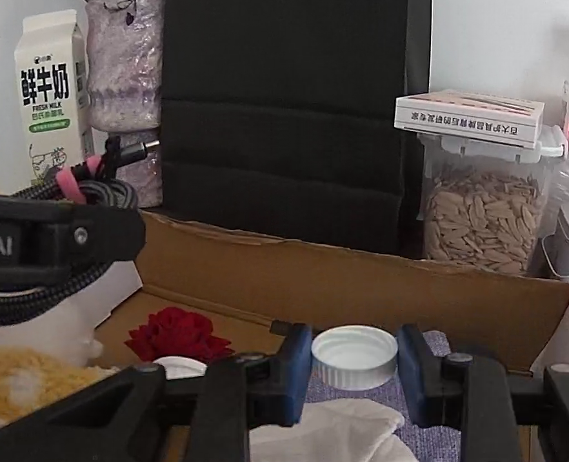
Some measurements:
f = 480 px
Is the spot at x=11, y=395 nearer to the point the photo was taken from than the white bottle cap at x=354, y=353? Yes or no?
Answer:
no
Is the spot at x=269, y=276 at a shallower depth than the spot at x=489, y=253? Yes or no?
Answer:
yes
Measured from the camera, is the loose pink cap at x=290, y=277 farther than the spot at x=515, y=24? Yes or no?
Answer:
not in this picture
